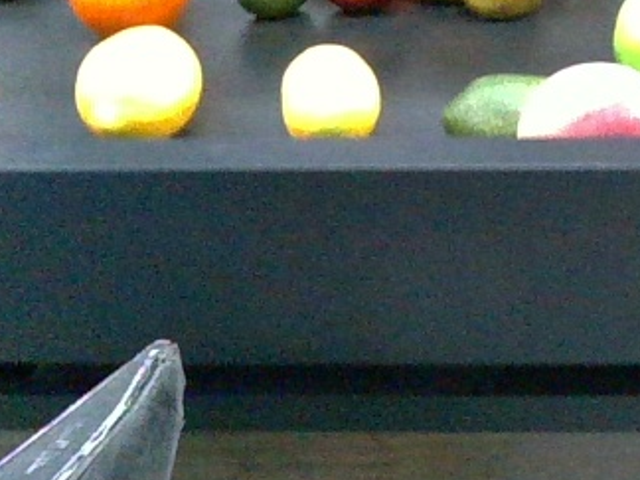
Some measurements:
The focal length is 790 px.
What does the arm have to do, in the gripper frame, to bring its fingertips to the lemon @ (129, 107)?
18.0 cm left, 11.0 cm down and 33.5 cm forward
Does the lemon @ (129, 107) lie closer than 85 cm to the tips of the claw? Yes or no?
yes
